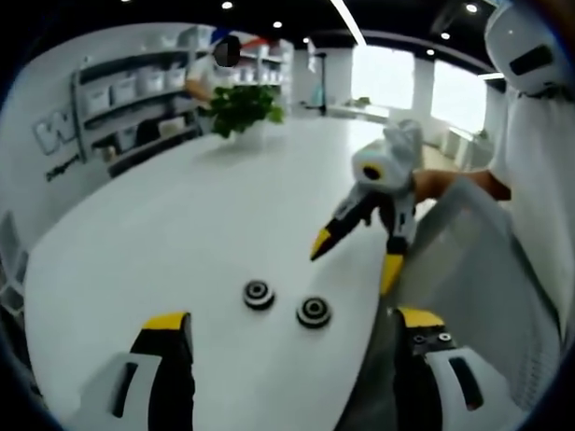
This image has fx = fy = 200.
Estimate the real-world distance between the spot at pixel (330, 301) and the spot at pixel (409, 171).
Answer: Close to 20.2 cm.
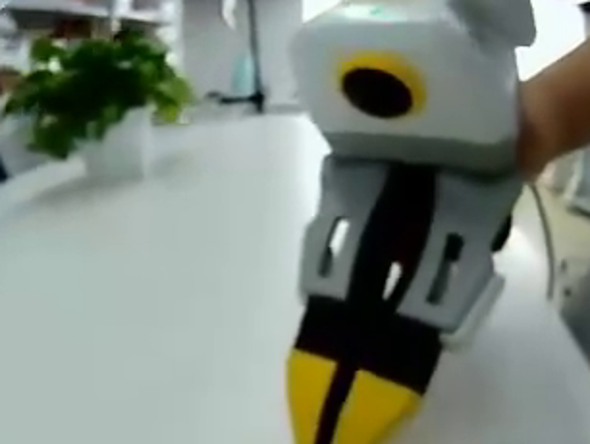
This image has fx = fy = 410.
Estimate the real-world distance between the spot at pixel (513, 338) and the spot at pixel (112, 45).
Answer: Close to 73.9 cm.
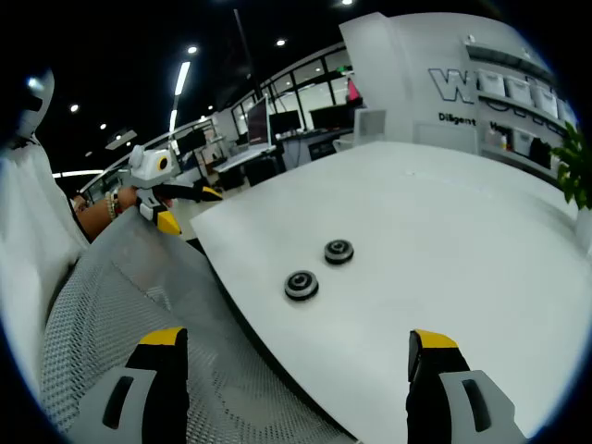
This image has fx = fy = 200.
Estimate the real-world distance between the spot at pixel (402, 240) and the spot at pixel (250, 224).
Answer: Close to 31.9 cm.
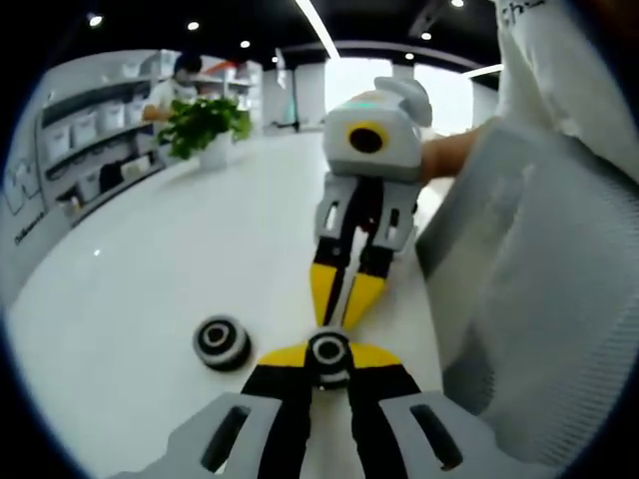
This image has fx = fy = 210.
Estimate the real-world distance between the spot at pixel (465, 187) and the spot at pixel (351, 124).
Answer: Close to 15.7 cm.
